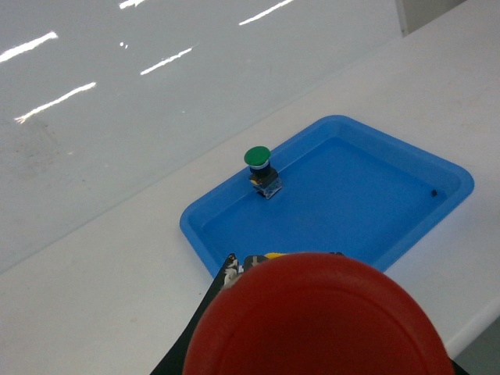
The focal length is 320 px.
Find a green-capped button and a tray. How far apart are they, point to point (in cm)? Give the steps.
Green-capped button: pixel (258, 155), depth ≈ 43.8 cm
Tray: pixel (363, 193), depth ≈ 44.2 cm
Difference in the image plane ≈ 15.7 cm
Depth difference = 44.2 - 43.8 = 0.4 cm
Distance = √(difference in the image plane² + depth difference²) = √(15.7² + 0.4²) = 15.7 cm
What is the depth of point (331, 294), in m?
0.062
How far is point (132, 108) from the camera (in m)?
0.556
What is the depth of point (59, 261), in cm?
51.1
